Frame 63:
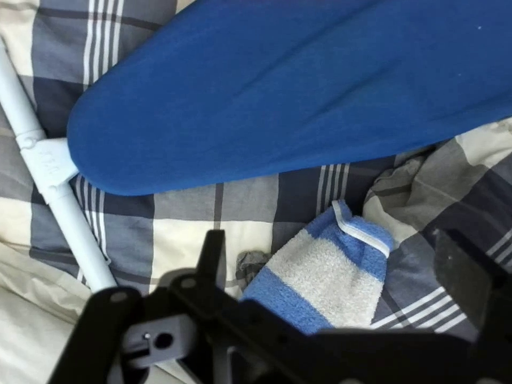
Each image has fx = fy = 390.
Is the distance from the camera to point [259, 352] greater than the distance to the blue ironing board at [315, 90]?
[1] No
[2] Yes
[1] No
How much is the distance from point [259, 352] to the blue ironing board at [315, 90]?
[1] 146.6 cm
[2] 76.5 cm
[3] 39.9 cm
[3] 39.9 cm
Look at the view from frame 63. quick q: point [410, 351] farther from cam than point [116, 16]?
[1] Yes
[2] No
[2] No
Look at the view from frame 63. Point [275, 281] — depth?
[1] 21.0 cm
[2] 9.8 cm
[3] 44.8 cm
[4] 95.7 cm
[3] 44.8 cm
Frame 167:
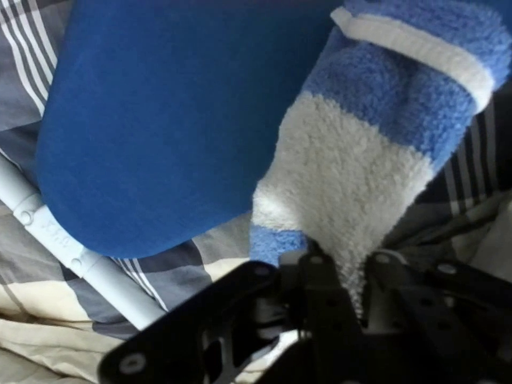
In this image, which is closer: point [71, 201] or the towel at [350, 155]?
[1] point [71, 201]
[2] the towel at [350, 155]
[2] the towel at [350, 155]
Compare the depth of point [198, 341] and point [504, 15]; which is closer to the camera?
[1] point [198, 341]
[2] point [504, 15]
[1] point [198, 341]
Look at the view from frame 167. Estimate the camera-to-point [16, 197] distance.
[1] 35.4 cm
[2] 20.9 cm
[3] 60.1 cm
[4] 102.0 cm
[1] 35.4 cm
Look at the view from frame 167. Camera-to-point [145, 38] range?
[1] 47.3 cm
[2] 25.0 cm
[2] 25.0 cm
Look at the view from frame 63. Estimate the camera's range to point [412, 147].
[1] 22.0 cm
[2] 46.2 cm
[2] 46.2 cm
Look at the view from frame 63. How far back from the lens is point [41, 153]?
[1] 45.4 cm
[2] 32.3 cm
[1] 45.4 cm
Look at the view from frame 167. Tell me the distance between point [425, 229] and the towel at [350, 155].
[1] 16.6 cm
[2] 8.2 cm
[1] 16.6 cm
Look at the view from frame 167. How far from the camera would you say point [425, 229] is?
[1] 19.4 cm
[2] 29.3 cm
[2] 29.3 cm
